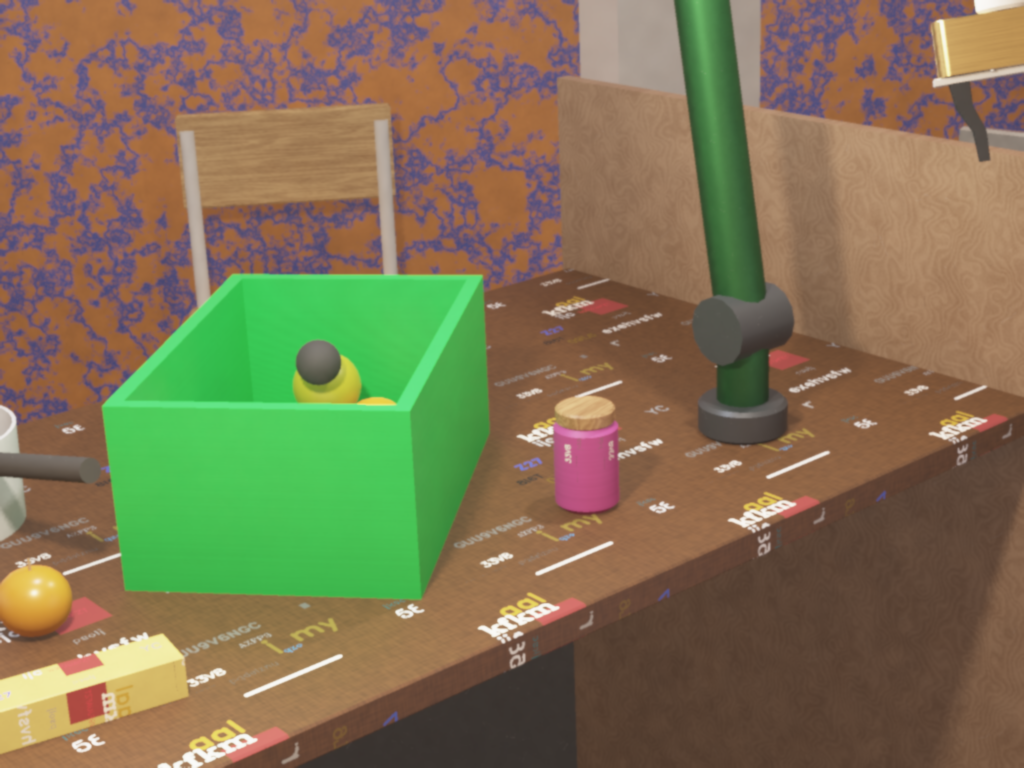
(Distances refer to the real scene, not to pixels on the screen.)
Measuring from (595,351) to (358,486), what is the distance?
2.169ft

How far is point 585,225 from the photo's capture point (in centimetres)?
236.1

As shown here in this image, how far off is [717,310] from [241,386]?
19.23 inches

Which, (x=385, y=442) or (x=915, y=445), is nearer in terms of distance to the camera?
(x=385, y=442)

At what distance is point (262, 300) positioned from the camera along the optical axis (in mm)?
1824

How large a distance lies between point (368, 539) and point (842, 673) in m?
0.918

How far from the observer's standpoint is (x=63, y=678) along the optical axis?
1.326 m

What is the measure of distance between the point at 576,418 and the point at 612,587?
0.585ft

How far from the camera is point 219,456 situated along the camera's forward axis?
1481 mm

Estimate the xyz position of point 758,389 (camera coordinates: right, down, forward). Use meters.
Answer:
(0.248, 0.006, 1.794)

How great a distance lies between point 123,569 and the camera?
153.2 cm

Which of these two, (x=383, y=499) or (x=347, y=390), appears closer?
(x=383, y=499)

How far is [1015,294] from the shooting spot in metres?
1.866

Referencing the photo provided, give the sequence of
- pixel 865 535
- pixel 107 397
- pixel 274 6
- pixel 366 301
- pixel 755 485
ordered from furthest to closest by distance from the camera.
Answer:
1. pixel 107 397
2. pixel 274 6
3. pixel 865 535
4. pixel 366 301
5. pixel 755 485

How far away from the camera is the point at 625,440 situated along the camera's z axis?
5.967 ft

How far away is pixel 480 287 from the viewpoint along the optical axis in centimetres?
178.4

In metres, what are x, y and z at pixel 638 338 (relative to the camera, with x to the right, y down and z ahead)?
(0.150, -0.054, 2.121)
